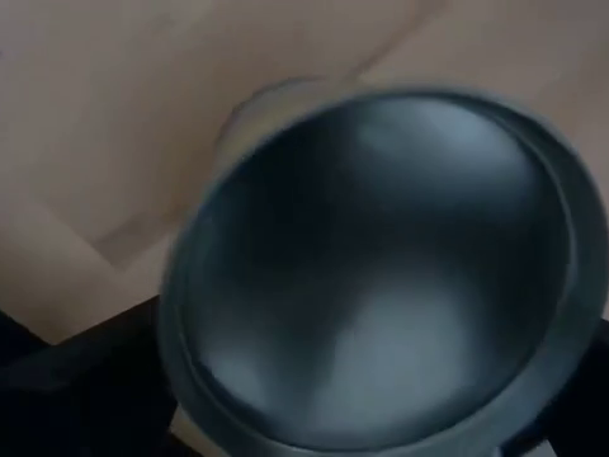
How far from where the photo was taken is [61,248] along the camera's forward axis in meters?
0.15

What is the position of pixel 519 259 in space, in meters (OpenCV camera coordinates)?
(0.038, 0.006, 0.072)

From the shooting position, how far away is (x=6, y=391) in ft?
0.15

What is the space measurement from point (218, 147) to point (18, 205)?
0.07 meters

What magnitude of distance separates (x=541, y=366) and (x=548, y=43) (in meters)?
0.13

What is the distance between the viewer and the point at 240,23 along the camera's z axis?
13.3 cm

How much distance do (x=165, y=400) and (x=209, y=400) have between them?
1.6 cm

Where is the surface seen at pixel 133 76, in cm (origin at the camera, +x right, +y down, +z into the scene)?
(-5.5, -4.9, 13.4)

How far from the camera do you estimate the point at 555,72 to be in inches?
6.01

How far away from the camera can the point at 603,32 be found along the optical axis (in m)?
0.15

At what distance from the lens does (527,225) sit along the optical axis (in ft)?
0.23

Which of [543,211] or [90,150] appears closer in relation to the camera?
[543,211]

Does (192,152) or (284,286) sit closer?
(284,286)

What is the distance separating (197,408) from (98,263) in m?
0.10

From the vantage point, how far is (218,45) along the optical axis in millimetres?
134

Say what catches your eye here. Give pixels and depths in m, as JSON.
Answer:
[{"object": "can", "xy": [390, 265], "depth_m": 0.072}]

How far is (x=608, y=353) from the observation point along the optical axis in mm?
68
